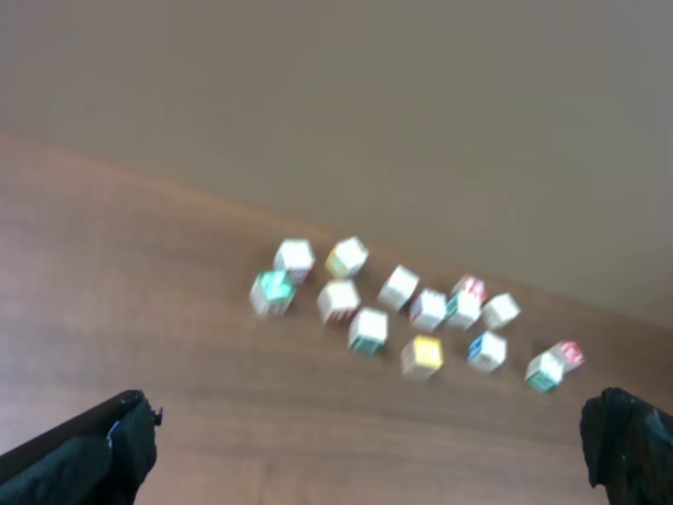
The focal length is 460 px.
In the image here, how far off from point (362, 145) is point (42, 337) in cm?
33.6

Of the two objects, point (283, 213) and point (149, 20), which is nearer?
point (149, 20)

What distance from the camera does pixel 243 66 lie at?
430mm

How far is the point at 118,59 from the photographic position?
430mm

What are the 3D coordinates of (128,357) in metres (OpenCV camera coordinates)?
(-0.170, 0.086, 0.387)

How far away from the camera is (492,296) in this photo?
2.015ft

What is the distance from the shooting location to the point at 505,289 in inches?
24.94

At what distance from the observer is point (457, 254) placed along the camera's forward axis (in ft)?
2.03

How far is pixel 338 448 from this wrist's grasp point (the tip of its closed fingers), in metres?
0.34

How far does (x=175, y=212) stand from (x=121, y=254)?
0.08 metres

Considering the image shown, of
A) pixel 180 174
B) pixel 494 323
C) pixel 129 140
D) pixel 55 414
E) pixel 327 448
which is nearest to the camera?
pixel 55 414

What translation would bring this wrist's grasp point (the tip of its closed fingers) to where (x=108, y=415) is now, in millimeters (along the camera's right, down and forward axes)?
(-48, -4, -10)

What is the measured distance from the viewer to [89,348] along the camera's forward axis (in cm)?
38.0

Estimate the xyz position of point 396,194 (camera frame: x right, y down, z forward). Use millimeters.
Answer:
(72, -69, 541)

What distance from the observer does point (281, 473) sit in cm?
37.2

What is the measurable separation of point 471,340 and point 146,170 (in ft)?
1.39

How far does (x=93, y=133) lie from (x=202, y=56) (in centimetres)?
15.5

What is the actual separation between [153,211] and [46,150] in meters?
0.12

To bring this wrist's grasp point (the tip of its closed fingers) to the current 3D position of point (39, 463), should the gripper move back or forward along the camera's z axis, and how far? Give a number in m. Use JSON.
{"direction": "back", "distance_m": 0.026}

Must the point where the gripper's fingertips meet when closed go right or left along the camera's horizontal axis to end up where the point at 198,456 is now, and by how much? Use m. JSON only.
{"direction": "left", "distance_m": 0.113}

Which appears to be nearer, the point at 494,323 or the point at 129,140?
the point at 129,140

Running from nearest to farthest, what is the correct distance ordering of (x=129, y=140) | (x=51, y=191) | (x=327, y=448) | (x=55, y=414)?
1. (x=55, y=414)
2. (x=327, y=448)
3. (x=51, y=191)
4. (x=129, y=140)

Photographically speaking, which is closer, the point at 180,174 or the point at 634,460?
the point at 634,460

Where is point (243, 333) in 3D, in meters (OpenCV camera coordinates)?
(-0.087, 0.076, 0.438)

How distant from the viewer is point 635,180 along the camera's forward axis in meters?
0.51

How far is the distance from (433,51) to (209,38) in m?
0.20

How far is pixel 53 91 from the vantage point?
456mm
